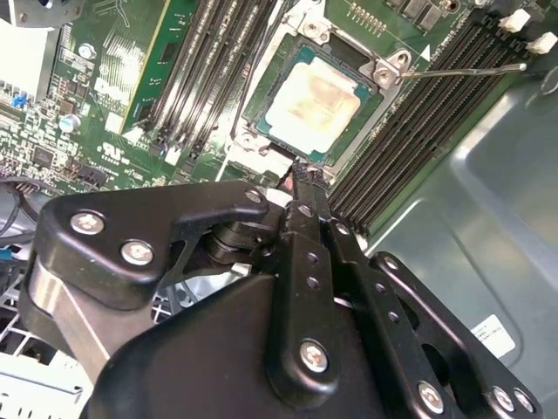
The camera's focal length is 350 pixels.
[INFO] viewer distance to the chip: 190 millimeters
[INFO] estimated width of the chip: 44 millimeters
